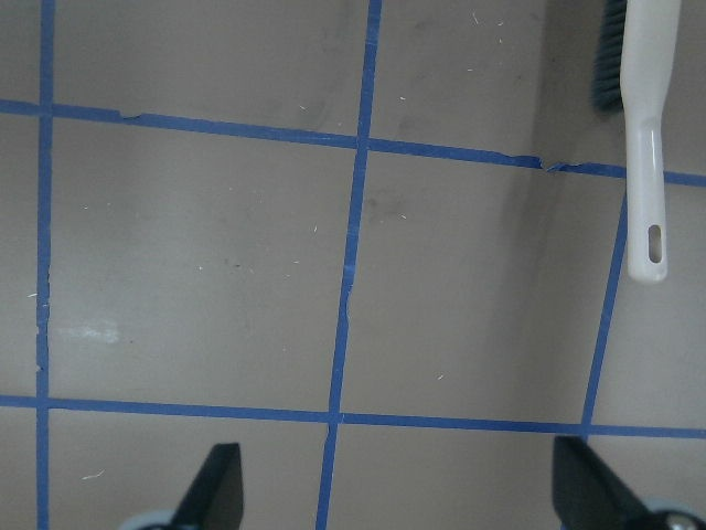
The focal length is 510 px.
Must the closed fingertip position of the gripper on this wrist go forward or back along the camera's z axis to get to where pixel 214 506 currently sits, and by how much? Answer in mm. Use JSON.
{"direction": "back", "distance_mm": 43}

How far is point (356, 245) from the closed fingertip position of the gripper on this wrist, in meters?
0.280

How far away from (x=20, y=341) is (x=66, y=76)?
21.5 cm

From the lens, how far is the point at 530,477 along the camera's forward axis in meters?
0.486

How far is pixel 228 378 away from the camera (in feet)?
1.444

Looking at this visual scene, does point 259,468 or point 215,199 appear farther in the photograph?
point 259,468

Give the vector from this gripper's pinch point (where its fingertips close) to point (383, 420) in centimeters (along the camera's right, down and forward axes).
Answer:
(1.4, 8.0, 30.0)

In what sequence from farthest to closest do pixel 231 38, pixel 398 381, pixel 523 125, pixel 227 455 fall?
pixel 398 381
pixel 523 125
pixel 231 38
pixel 227 455

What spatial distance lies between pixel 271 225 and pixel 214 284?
6.8cm

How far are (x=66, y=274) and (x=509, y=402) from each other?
15.59 inches

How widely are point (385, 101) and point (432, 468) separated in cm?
33.0

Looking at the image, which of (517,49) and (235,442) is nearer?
(517,49)

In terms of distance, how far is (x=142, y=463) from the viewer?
17.59 inches

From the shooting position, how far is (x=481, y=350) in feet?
1.501

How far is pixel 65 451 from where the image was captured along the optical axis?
43.8 centimetres

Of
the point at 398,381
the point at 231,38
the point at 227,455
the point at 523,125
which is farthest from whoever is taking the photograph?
the point at 398,381

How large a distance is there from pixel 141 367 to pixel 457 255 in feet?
0.930

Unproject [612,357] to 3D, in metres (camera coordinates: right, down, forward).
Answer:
(0.238, 0.083, 0.471)

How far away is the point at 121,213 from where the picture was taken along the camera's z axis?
40.7cm

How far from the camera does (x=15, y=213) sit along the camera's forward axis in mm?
400

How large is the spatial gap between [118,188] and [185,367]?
0.156m

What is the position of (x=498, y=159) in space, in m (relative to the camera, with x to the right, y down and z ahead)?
(0.120, -0.090, 0.428)

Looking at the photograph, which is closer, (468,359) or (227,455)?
(227,455)

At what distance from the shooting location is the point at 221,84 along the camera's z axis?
39.7cm

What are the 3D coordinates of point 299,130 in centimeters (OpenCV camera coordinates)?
(-4.4, -10.9, 40.9)

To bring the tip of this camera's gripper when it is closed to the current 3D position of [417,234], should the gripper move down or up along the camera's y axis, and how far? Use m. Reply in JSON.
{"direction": "up", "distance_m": 0.085}

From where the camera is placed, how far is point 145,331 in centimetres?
42.6
